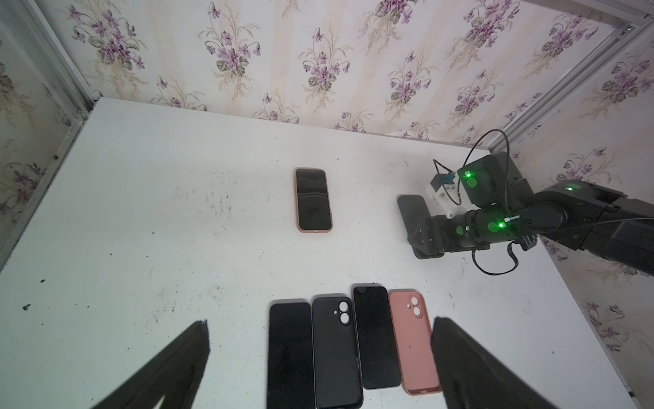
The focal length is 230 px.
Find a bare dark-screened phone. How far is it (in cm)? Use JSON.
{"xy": [291, 392], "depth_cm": 33.5}
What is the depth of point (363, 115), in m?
0.669
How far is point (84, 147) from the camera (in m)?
0.448
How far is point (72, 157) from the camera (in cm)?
43.3
